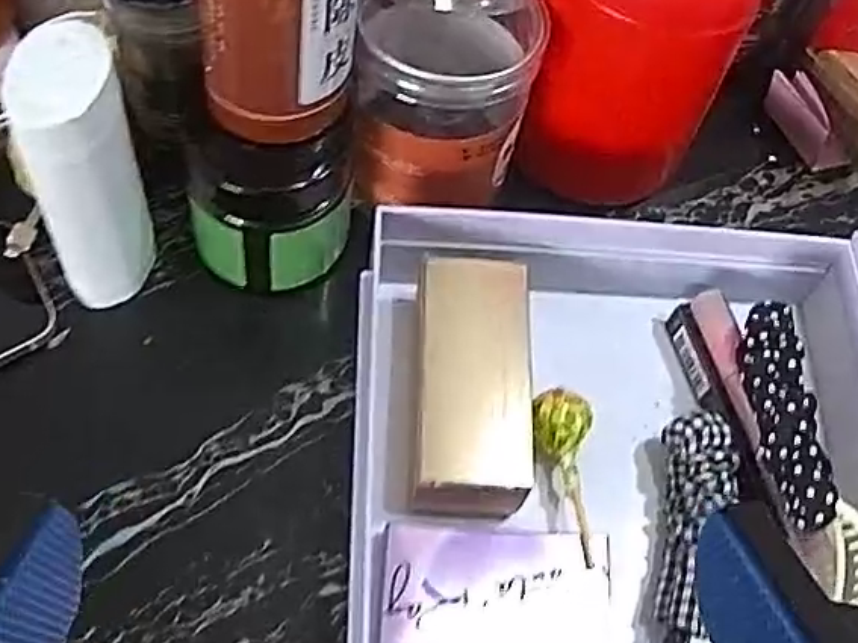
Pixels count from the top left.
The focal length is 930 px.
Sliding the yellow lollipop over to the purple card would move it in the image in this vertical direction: down.
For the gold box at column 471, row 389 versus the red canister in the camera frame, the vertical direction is down.
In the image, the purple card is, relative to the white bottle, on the right.
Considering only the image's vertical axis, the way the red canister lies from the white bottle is up.
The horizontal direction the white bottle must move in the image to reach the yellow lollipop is right.
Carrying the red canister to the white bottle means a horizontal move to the left in the frame.
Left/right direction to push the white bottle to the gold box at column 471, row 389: right.
